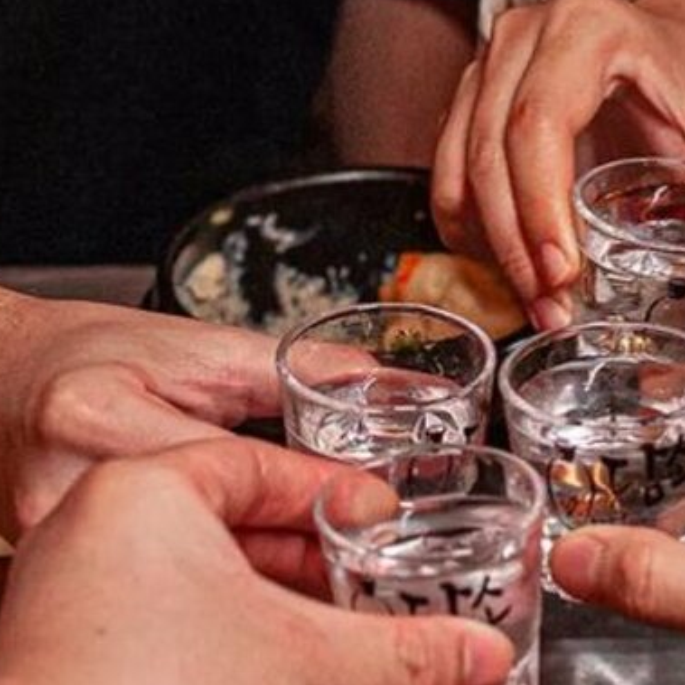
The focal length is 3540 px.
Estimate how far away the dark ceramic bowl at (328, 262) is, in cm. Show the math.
Edges: (161, 311), (472, 264)
Real span ≈ 9.5 cm
Apparent span = √((472 - 161)² + (311 - 264)²) = 315 px
Distance from the camera = focal length · real span / apparent span = 3540 · 9.5 / 315 = 106.8 cm
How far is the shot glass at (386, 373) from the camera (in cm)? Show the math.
Edges: (276, 366), (496, 366)
Real span ≈ 5.3 cm
Apparent span = 496 - 276 = 220 px
Distance from the camera = focal length · real span / apparent span = 3540 · 5.3 / 220 = 85.3 cm
